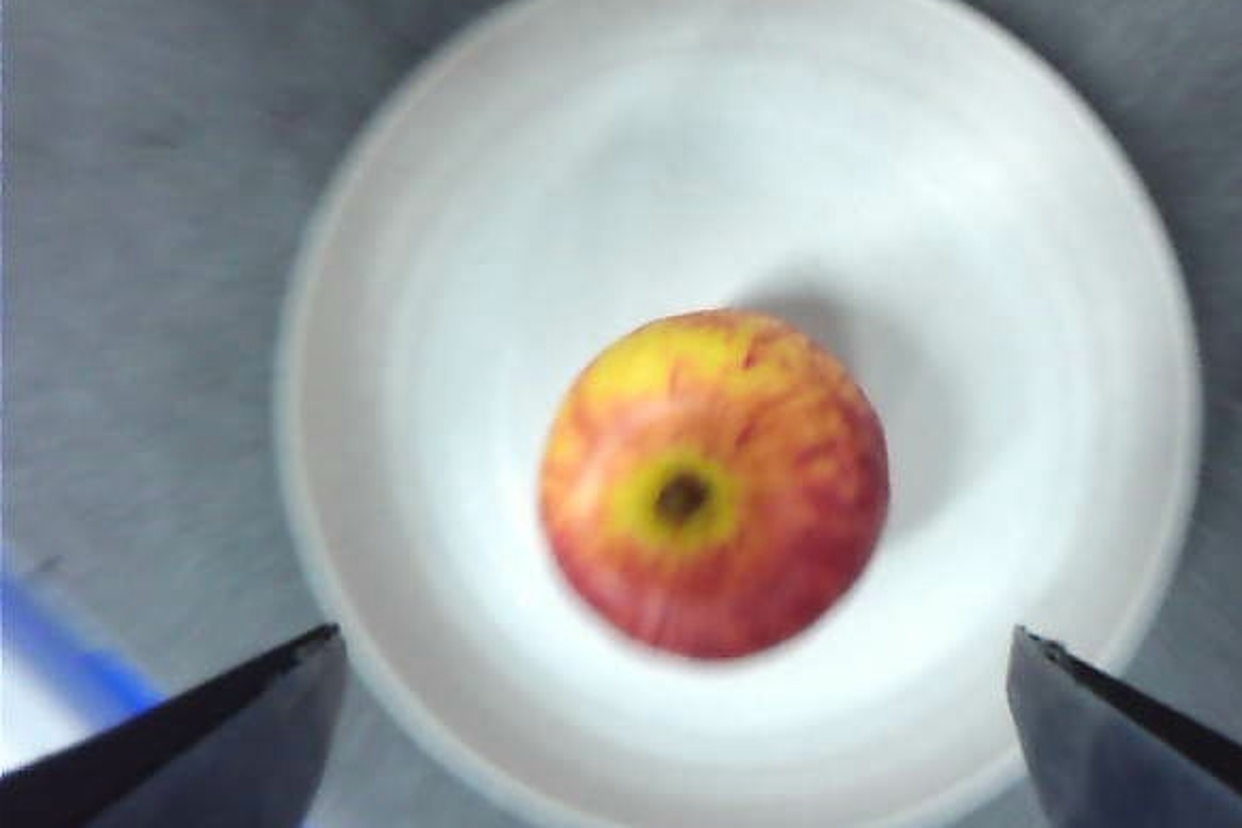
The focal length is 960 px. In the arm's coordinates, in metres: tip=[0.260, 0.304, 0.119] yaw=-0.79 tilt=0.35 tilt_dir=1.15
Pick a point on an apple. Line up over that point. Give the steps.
Apple: pixel (715, 481)
Going straight down, the gripper lands at: (726, 597)
Gap right in the picture ≈ -0.003 m
Gap up in the picture ≈ 0.021 m
Picture right, in the arm's axes = (cos(yaw), sin(yaw)) = (cos(-0.79), sin(-0.79)) = (0.704, -0.710)
Picture up, in the arm's axes = (-sin(yaw), cos(yaw)) = (0.710, 0.704)
Move = gap right * picture right + gap up * picture up = -0.003 * (0.704, -0.710) + 0.021 * (0.710, 0.704) = (0.013, 0.017) m
Goal = tip + move = (0.260, 0.304) + (0.013, 0.017) = (0.273, 0.321) m
Length of the move = sqrt(0.013^2 + 0.017^2) = 0.021 m
Already lined up (within 0.02 m)? 0.021 >= 0.02, so no
